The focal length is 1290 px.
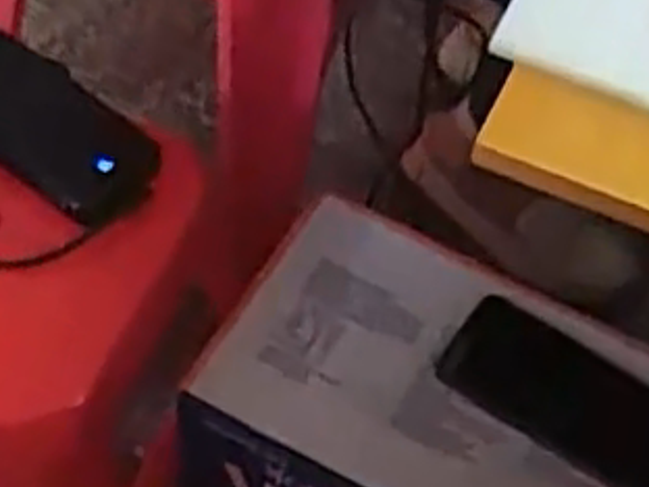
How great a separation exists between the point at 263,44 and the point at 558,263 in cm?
37.8

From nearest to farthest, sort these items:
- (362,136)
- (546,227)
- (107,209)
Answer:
(107,209)
(546,227)
(362,136)

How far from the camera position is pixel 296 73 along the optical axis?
0.89m

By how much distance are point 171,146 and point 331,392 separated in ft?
0.65

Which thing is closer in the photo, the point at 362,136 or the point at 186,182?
the point at 186,182

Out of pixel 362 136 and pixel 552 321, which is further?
pixel 362 136

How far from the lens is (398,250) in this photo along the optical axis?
93.8 centimetres

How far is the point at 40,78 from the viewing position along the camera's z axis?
87.3cm

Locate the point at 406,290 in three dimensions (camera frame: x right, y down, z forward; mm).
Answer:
(59, 34, 927)

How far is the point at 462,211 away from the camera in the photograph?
1171 millimetres

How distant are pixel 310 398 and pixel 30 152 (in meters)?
0.24

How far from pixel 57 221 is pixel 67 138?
0.195 ft

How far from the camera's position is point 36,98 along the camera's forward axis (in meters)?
0.86

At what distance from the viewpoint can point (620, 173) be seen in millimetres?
588

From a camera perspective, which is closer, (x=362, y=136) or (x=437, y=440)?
(x=437, y=440)

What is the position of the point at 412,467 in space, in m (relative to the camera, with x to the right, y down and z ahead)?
(0.058, 0.145, 0.835)

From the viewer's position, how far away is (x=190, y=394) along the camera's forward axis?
839mm

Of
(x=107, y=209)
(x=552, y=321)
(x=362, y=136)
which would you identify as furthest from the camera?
(x=362, y=136)

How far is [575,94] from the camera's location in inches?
23.97

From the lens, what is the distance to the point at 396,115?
1.23 meters

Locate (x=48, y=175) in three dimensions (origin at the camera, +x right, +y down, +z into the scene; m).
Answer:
(-0.179, -0.044, 0.836)

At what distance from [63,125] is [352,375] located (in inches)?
10.02

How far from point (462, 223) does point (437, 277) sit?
0.26m
